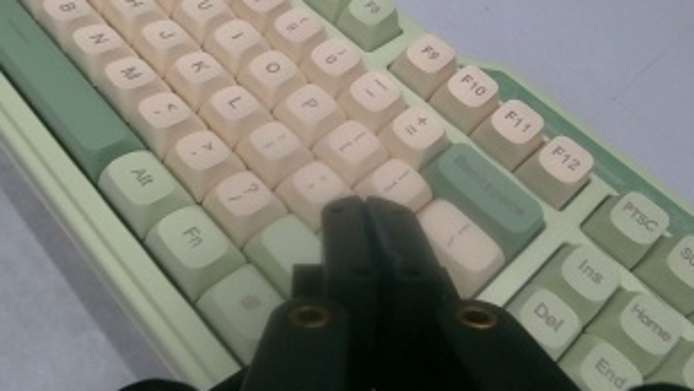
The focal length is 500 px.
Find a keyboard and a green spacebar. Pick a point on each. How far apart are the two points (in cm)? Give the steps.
Keyboard: pixel (210, 89), depth: about 15.6 cm
Green spacebar: pixel (96, 137), depth: about 14.0 cm
Difference across the image: about 3.4 cm
Depth difference = 15.6 - 14.0 = 1.6 cm
Distance = sqrt(difference across the image^2 + depth difference^2) = sqrt(3.4^2 + 1.6^2) = 3.8 cm
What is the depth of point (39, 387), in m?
0.130
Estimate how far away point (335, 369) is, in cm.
6.2
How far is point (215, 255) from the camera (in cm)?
12.6
